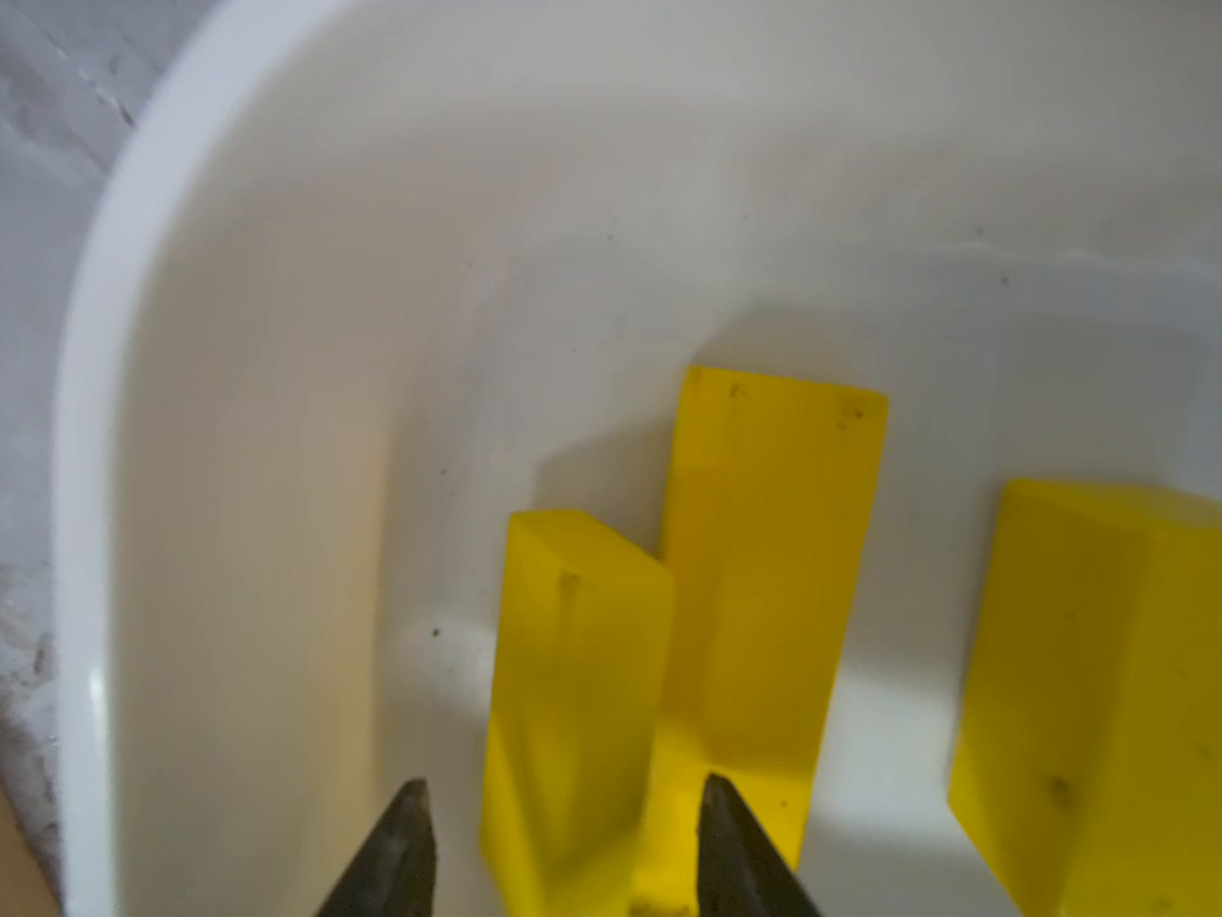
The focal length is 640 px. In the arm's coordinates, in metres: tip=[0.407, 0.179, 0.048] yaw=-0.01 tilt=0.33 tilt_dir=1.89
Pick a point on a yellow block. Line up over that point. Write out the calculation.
Yellow block: at (1165, 609)
Going straight down, the gripper lands at: (571, 814)
Error right in the picture ≈ 0.075 m
Error up in the picture ≈ 0.035 m
Picture right, in the arm's axes = (cos(yaw), sin(yaw)) = (cos(-0.01), sin(-0.01)) = (1.000, -0.010)
Picture up, in the arm's axes = (-sin(yaw), cos(yaw)) = (0.010, 1.000)
Move = error right * picture right + error up * picture up = 0.075 * (1.000, -0.010) + 0.035 * (0.010, 1.000) = (0.075, 0.034) m
Goal = tip + move = (0.407, 0.179) + (0.075, 0.034) = (0.482, 0.213) m
Distance to move = sqrt(0.075^2 + 0.034^2) = 0.082 m
Lined up before the move (within 0.02 m)? 0.082 >= 0.02, so no
